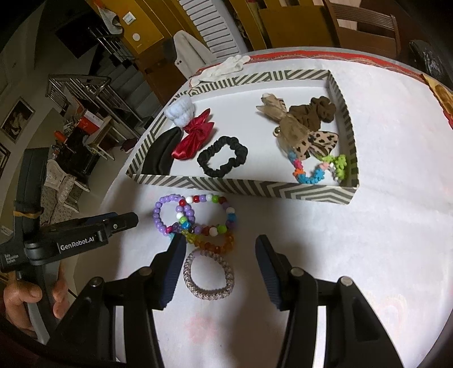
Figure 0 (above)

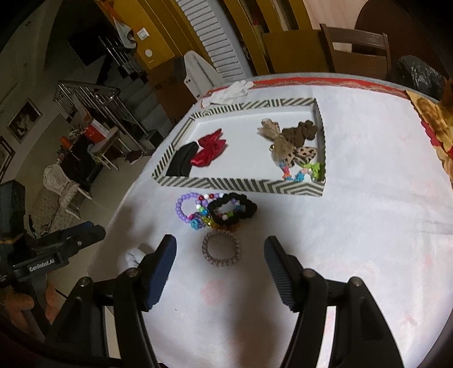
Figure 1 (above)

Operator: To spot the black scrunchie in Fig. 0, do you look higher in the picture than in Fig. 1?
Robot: yes
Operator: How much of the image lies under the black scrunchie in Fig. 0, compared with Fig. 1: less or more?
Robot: more
